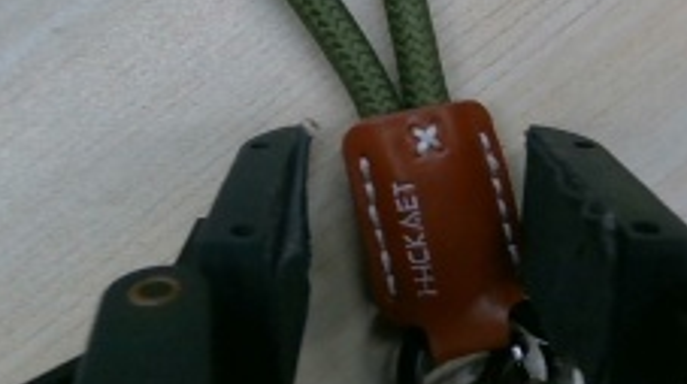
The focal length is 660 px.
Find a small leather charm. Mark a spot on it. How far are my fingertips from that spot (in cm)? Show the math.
Where the fingertips would meet: pixel (419, 177), depth ~ 11.4 cm
Small leather charm: pixel (431, 192), depth ~ 10.5 cm
Ahead = object depth - fingertip depth = 10.5 - 11.4 = -0.9 cm
Right of the fingertips ~ 0.1 cm
Down from the fingertips ~ 0.2 cm
Straight-line distance = sqrt(ahead**2 + right**2 + down**2) = sqrt((-0.9)**2 + 0.1**2 + 0.2**2) = 0.9 cm
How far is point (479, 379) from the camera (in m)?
0.11
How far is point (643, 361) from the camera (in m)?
0.07
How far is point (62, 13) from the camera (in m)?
0.11
